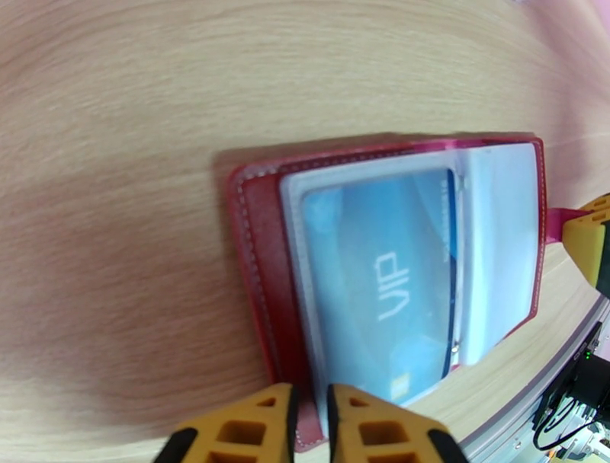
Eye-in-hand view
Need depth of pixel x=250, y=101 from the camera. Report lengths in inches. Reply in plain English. The camera is separated from pixel x=250, y=101 by 3.1 in.
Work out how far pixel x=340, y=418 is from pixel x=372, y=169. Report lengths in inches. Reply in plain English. The actual distance between pixel x=340, y=418 and pixel x=372, y=169 is close to 2.6 in.
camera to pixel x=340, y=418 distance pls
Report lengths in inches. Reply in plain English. Pixel x=340, y=418 lies at roughly 2.7 in from the camera.
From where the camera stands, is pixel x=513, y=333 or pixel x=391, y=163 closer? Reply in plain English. Of pixel x=391, y=163 and pixel x=513, y=333, the one nearer the lens is pixel x=391, y=163.
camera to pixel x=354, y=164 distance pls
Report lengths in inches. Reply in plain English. The range from the camera to pixel x=354, y=164 is 3.3 in.
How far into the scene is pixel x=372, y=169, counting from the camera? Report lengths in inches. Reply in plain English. In camera coordinates, pixel x=372, y=169 has a depth of 3.4 in.
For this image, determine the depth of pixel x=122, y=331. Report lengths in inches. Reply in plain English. The z-distance from the camera to pixel x=122, y=331 is 3.0 in.
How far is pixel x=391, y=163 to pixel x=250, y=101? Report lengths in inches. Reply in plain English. A straight line from pixel x=391, y=163 to pixel x=250, y=101 would be 1.7 in long.
